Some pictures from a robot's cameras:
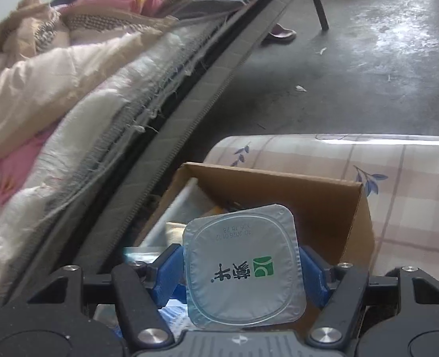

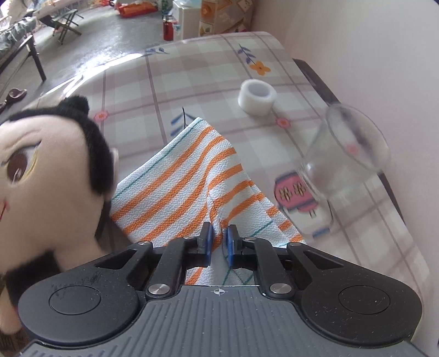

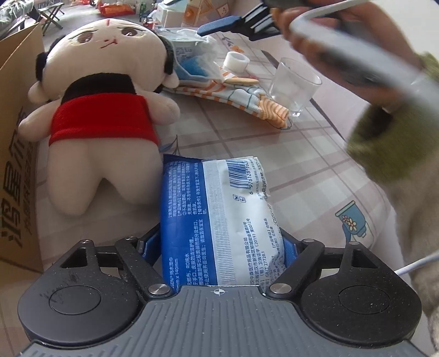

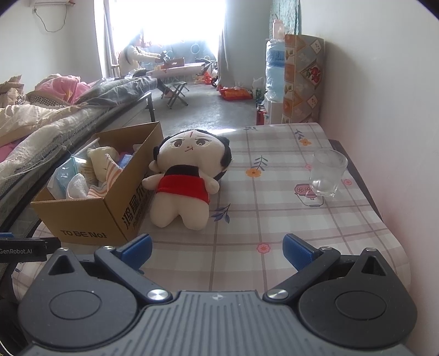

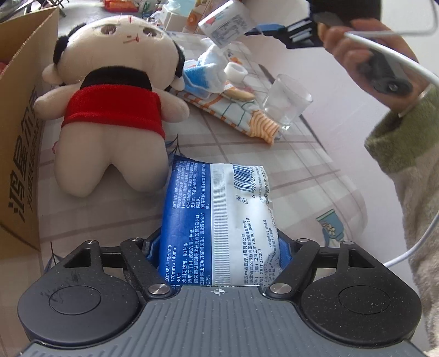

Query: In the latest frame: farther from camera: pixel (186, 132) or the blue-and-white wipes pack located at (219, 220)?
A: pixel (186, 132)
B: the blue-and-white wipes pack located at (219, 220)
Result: A
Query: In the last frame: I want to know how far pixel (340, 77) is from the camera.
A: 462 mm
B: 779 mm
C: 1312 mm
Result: A
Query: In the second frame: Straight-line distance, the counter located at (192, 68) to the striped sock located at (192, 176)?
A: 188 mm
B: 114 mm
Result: A
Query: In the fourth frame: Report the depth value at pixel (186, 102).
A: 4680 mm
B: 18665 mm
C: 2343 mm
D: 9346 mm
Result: C
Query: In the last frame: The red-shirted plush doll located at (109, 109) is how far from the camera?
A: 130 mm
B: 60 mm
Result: A
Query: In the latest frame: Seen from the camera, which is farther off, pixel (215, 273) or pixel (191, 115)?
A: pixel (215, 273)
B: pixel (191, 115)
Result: B
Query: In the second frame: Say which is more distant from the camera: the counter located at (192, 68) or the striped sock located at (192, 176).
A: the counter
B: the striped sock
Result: A
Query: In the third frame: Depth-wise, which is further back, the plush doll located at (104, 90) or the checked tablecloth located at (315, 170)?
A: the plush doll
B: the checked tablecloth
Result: B
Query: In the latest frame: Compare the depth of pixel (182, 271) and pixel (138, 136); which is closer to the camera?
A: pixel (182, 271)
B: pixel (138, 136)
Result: A
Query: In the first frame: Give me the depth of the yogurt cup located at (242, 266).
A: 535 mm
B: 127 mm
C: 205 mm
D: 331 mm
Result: B
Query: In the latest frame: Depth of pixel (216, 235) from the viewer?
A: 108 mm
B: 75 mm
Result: A
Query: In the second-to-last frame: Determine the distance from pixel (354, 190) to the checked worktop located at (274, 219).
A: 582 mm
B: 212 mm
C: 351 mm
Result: B
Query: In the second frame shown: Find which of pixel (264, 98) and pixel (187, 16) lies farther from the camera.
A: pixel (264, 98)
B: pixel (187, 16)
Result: B
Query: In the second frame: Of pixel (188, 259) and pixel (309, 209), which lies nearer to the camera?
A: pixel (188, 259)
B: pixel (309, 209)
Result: A
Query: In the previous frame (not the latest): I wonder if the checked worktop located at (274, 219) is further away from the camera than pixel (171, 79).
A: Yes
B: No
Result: B
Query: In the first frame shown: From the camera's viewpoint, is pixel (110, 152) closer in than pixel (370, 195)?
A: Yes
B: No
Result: B
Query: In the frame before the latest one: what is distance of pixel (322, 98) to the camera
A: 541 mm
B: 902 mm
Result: B
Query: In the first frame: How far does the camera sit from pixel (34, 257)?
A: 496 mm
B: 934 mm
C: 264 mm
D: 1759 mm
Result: A
